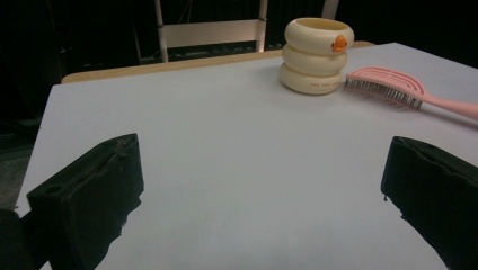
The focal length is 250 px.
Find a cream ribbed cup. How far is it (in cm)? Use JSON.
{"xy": [316, 54], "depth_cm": 35.5}
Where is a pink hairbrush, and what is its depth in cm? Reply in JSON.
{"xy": [407, 92], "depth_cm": 35.8}
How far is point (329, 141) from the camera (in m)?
0.300
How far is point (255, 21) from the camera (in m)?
1.836
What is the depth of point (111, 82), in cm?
39.8
